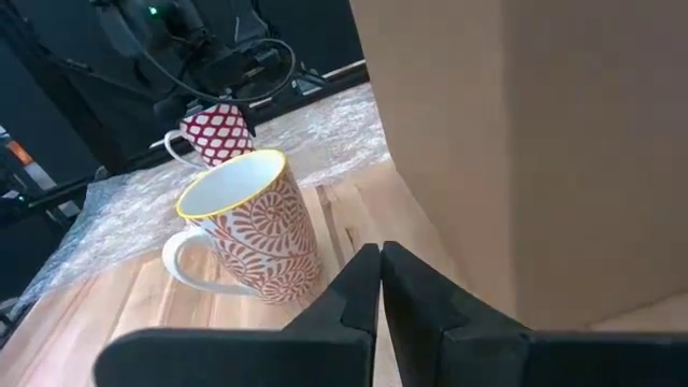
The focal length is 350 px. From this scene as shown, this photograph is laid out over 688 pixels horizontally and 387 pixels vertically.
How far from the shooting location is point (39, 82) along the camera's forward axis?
2.019ft

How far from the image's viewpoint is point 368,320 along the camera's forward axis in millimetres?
62

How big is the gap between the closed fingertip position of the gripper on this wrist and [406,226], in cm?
21.7

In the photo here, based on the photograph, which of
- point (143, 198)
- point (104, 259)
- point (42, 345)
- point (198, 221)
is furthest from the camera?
point (143, 198)

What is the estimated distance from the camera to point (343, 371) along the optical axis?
36 mm

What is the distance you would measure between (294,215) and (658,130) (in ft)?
0.674

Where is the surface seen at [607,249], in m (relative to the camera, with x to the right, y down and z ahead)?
(0.122, 0.025, 0.163)

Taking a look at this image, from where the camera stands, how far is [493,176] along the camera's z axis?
0.144 m

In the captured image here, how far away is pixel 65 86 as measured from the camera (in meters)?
0.634

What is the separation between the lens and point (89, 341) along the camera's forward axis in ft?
1.092

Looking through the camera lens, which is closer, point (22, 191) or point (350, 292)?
point (350, 292)

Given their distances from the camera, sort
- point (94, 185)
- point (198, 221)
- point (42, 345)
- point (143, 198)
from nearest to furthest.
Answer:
point (198, 221)
point (42, 345)
point (143, 198)
point (94, 185)

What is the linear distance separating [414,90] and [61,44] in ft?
2.339

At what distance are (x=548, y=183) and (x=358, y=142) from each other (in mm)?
372

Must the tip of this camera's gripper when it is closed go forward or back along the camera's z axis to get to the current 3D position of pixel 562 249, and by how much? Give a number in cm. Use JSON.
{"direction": "forward", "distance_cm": 4.9}

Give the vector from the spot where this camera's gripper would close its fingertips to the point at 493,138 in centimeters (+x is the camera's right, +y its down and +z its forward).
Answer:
(4.4, -4.1, 2.3)

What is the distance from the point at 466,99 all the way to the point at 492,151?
0.025 m

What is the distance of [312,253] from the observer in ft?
0.947

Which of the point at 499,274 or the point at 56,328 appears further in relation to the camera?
the point at 56,328

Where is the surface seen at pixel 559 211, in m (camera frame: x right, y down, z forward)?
(0.087, 0.006, 0.144)

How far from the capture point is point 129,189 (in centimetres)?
63.0

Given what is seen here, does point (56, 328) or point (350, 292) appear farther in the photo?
point (56, 328)

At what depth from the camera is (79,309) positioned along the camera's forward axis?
0.384 meters

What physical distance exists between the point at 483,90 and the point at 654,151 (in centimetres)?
7.2

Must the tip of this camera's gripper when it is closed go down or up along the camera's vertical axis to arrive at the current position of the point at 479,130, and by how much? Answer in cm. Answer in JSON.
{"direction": "up", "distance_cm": 4.5}

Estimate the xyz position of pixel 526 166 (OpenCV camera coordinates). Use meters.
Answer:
(0.066, -0.011, 0.129)

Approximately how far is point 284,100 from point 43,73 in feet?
1.379
